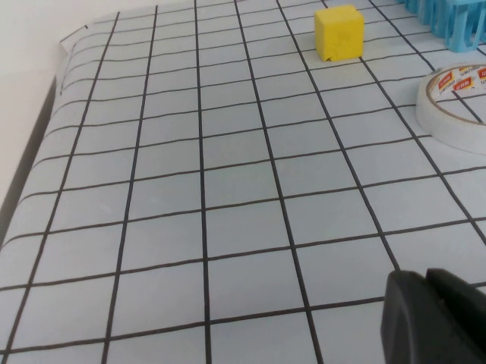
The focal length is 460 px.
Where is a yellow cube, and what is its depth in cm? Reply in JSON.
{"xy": [339, 32], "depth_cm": 43.8}
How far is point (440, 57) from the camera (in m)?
0.44
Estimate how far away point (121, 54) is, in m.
0.53
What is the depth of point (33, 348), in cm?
23.8
